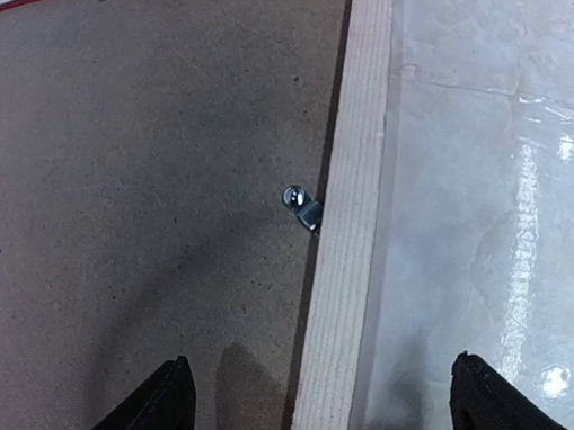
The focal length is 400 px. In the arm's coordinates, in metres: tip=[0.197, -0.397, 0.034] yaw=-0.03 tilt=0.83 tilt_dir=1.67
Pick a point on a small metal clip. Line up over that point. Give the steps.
Small metal clip: at (308, 211)
Spot straight below the gripper: (329, 373)
Error right in the picture ~ -0.006 m
Error up in the picture ~ 0.053 m
Picture right, in the arm's axes = (cos(yaw), sin(yaw)) = (cos(-0.03), sin(-0.03)) = (1.000, -0.030)
Picture up, in the arm's axes = (-sin(yaw), cos(yaw)) = (0.030, 1.000)
Move = error right * picture right + error up * picture up = -0.006 * (1.000, -0.030) + 0.053 * (0.030, 1.000) = (-0.004, 0.053) m
New position = tip + move = (0.197, -0.397) + (-0.004, 0.053) = (0.193, -0.344) m
Length of the move = sqrt((-0.004)**2 + 0.053**2) = 0.053 m
Lined up before moving (within 0.02 m)? 0.053 >= 0.02, so no
